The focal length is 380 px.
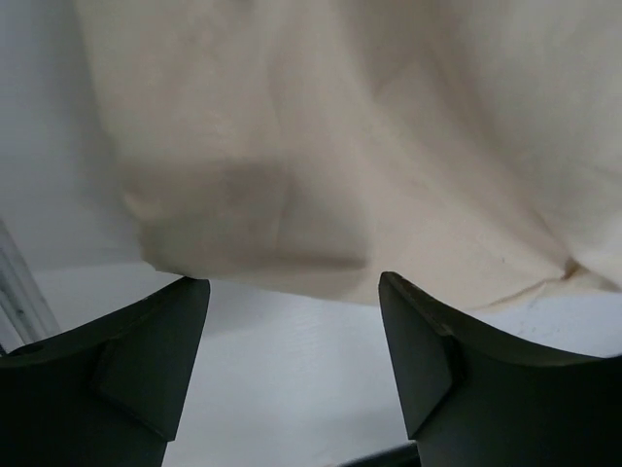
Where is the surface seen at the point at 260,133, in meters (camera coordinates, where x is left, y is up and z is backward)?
(0.015, 0.038, -0.135)

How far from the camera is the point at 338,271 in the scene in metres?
0.180

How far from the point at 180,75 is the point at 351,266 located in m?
0.108

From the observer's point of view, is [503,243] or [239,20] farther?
[503,243]

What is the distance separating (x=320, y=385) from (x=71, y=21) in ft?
0.732

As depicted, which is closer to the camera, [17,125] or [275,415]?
[17,125]

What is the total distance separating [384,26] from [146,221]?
10.9 cm

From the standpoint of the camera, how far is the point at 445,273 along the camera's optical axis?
20.0 centimetres

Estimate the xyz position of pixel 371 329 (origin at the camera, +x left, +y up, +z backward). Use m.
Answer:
(-0.040, -0.054, -0.225)

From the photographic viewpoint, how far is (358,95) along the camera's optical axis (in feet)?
0.456

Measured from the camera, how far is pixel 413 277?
19.7 cm

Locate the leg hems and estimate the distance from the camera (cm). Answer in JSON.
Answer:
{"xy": [253, 263], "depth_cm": 16.3}

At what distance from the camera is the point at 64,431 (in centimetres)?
6.6

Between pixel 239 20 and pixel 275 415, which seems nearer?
pixel 239 20

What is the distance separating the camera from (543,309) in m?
0.274

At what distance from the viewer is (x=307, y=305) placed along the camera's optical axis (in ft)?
0.642

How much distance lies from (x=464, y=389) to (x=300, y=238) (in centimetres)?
9.9

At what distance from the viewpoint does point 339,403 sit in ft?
0.871
